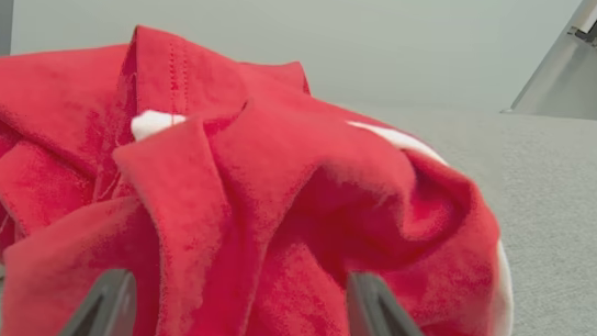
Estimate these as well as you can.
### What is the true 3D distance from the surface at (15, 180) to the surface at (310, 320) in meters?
Estimated: 0.114 meters.

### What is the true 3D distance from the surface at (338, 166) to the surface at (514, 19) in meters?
Estimated: 0.965 meters.

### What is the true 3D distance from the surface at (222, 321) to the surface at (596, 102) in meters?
Estimated: 3.056 meters.

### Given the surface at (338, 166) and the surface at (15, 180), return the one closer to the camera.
The surface at (338, 166) is nearer the lens.

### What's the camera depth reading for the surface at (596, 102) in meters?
It's roughly 2.820 meters from the lens.

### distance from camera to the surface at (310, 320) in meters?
Roughly 0.138 meters from the viewpoint.

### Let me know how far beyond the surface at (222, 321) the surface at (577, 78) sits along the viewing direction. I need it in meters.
Estimated 3.013 meters.

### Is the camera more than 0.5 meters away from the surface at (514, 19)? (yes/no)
Yes

